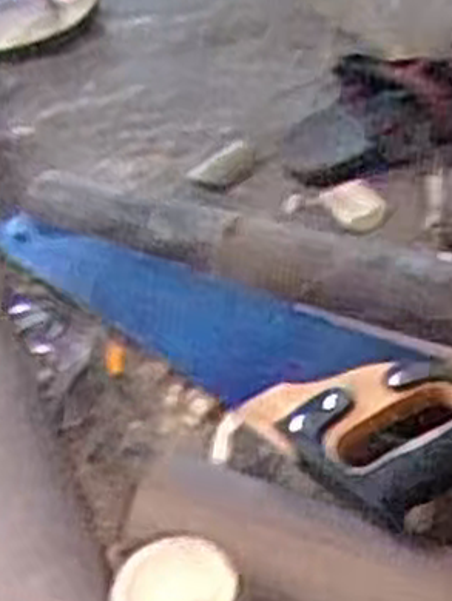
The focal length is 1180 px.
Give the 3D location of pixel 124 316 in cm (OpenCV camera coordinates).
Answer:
(-7.4, 1.3, 87.5)

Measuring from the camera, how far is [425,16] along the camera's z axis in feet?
3.933

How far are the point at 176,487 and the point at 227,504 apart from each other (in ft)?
0.120

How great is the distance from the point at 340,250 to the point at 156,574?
1.006 feet

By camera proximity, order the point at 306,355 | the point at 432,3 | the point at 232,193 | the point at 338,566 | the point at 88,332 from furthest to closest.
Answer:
the point at 432,3, the point at 232,193, the point at 88,332, the point at 306,355, the point at 338,566

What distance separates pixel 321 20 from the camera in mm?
1223

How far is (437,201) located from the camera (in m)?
0.966

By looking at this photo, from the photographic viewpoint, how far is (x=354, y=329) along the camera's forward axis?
800 millimetres

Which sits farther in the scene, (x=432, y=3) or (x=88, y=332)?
(x=432, y=3)

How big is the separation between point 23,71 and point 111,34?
0.111 metres

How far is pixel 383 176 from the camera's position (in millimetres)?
1002

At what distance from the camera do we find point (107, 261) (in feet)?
2.915

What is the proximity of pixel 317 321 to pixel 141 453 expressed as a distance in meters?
0.152

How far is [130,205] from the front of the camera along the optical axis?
927 millimetres

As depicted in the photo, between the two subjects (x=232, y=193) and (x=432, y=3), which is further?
(x=432, y=3)

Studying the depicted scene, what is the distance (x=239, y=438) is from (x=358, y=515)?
0.338 ft

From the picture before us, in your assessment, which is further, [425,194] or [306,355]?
[425,194]

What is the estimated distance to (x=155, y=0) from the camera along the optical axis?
4.077 ft

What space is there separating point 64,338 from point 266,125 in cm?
28.6

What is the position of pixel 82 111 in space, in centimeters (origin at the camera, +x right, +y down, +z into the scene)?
(-13.5, -17.6, 116.3)

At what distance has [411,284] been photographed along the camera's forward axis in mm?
821

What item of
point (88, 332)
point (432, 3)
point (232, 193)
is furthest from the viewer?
point (432, 3)

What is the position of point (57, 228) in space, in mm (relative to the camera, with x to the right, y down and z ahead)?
(-133, -55, 965)
